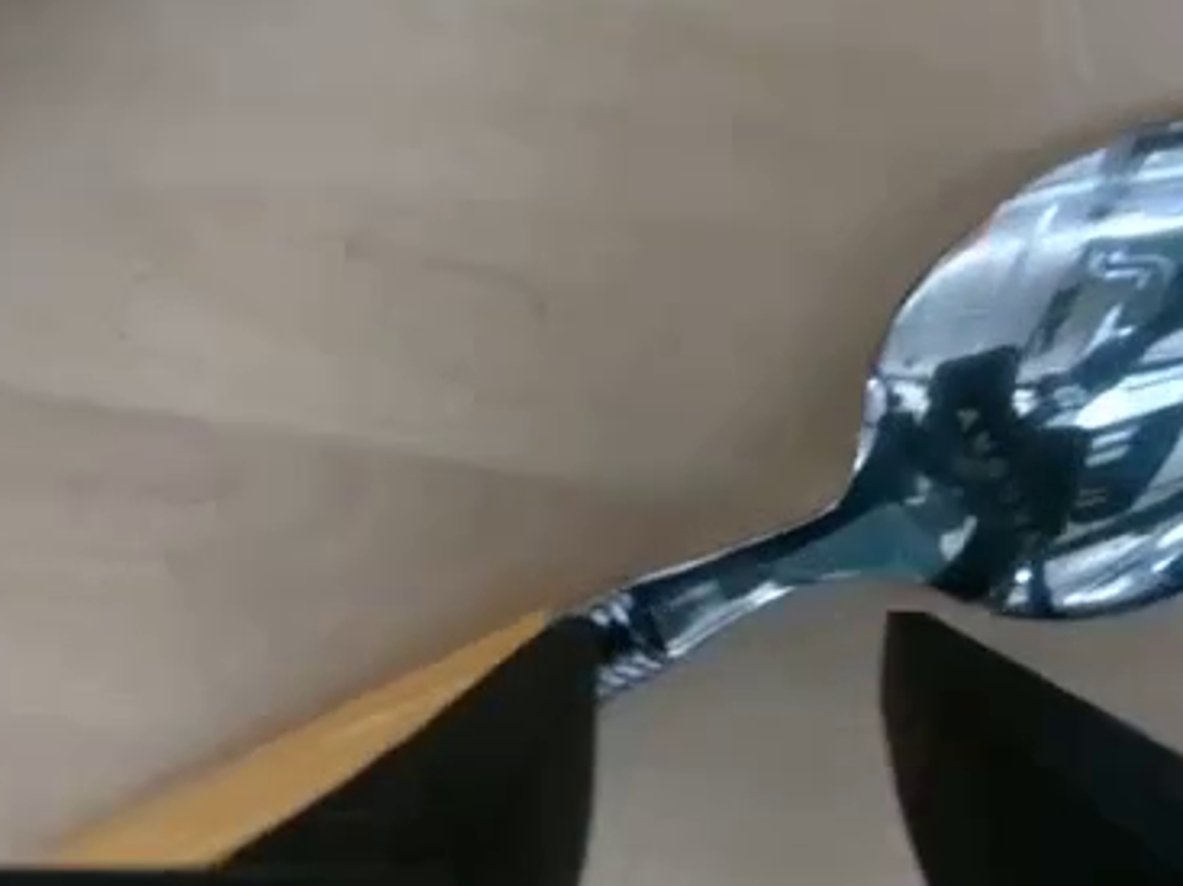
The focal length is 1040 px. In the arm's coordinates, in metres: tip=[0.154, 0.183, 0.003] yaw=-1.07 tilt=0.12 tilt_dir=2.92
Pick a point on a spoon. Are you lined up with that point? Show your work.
Spoon: pixel (1113, 504)
Spot straight below the gripper: (738, 638)
Gap right in the picture ≈ 0.035 m
Gap up in the picture ≈ 0.020 m
Picture right, in the arm's axes = (cos(yaw), sin(yaw)) = (cos(-1.07), sin(-1.07)) = (0.480, -0.877)
Picture up, in the arm's axes = (-sin(yaw), cos(yaw)) = (0.877, 0.480)
Move = gap right × picture right + gap up × picture up = 0.035 × (0.480, -0.877) + 0.020 × (0.877, 0.480) = (0.034, -0.021) m
New position = tip + move = (0.154, 0.183) + (0.034, -0.021) = (0.188, 0.162) m
Length of the move = √(0.034² + (-0.021)²) = 0.040 m
Lined up (within 0.02 m)? 0.040 ≥ 0.02, so no
